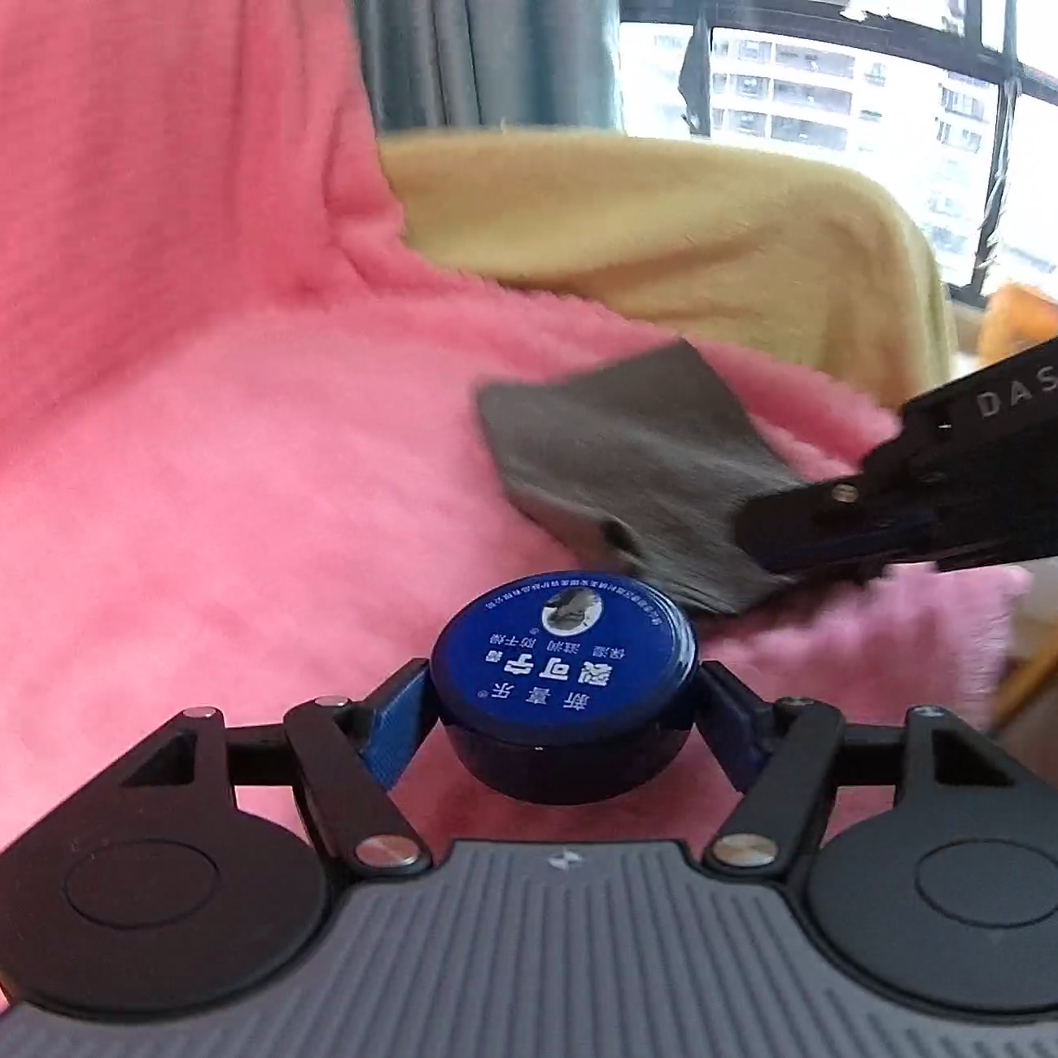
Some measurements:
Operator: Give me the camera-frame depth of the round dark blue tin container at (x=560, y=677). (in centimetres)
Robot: Estimated at 12.1 centimetres.
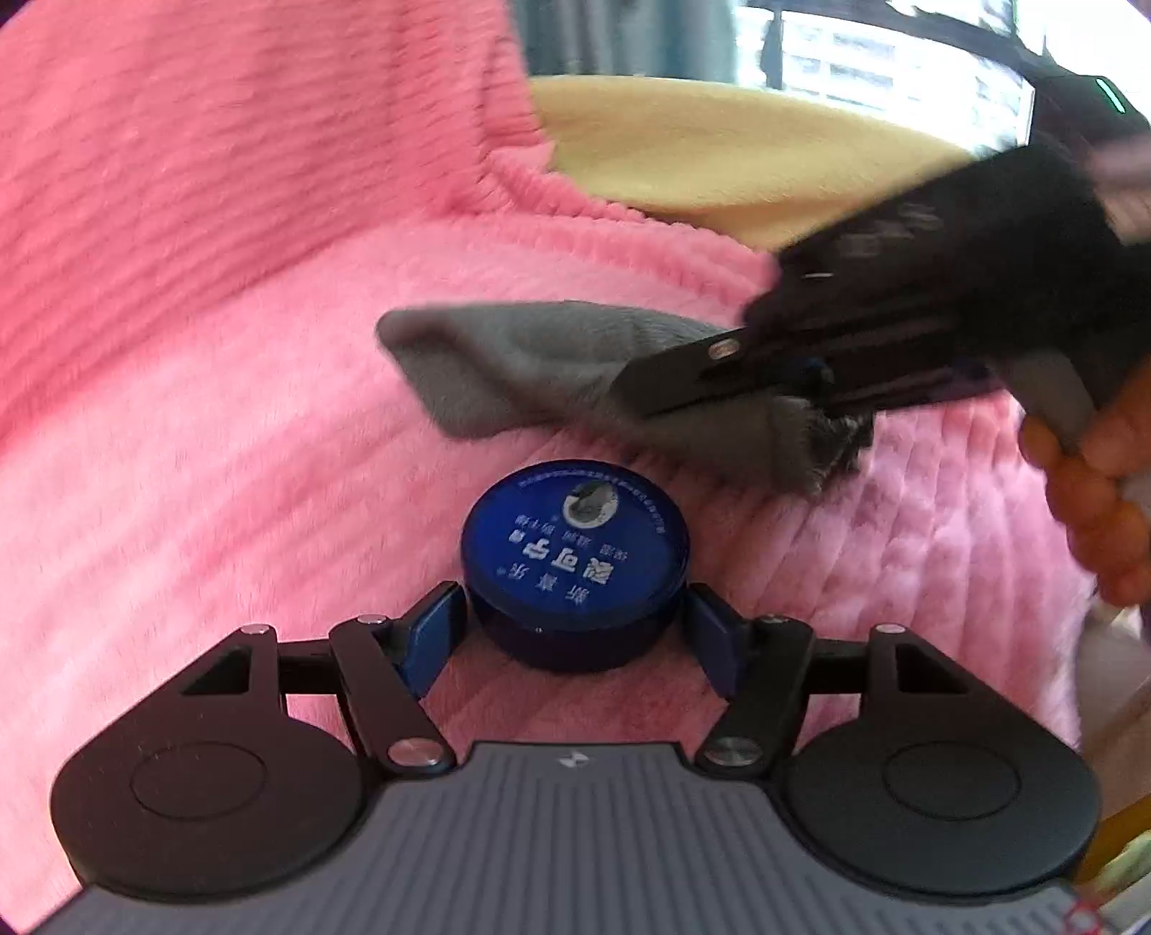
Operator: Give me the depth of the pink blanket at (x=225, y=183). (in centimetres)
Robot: Estimated at 23.4 centimetres.
